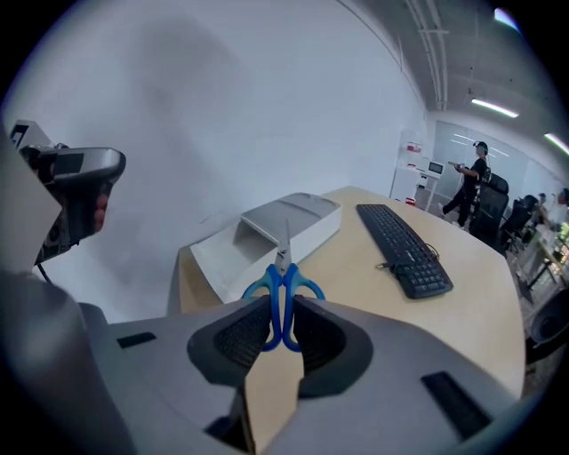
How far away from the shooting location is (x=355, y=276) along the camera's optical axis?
268 millimetres

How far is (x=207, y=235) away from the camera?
44.8cm

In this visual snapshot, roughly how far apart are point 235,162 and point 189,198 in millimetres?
188

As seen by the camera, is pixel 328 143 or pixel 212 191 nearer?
pixel 212 191

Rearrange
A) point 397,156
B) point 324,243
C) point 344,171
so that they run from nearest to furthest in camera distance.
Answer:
point 324,243 < point 344,171 < point 397,156

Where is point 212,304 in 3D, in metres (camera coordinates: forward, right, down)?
(0.240, -0.150, 0.155)

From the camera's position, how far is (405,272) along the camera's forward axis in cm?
22.9

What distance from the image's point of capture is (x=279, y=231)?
0.29 meters

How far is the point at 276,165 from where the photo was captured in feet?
1.61

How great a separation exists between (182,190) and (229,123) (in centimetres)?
25.5

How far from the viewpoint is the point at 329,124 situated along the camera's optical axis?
0.54m

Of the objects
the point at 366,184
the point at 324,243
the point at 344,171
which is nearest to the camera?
the point at 324,243

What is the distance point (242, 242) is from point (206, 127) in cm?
36.2

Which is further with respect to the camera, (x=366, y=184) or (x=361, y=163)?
(x=366, y=184)

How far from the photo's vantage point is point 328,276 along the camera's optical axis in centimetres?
27.8

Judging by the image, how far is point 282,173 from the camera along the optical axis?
1.704 ft

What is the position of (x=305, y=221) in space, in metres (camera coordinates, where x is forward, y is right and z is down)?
(0.314, 0.051, -0.020)

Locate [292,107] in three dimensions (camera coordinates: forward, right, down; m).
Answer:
(0.411, 0.032, -0.476)

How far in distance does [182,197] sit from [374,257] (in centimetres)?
57.6

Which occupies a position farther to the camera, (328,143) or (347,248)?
(328,143)

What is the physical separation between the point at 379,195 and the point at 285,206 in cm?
60.7

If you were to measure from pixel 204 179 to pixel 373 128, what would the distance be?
1140 mm

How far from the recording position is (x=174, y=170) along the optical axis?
30.9 cm
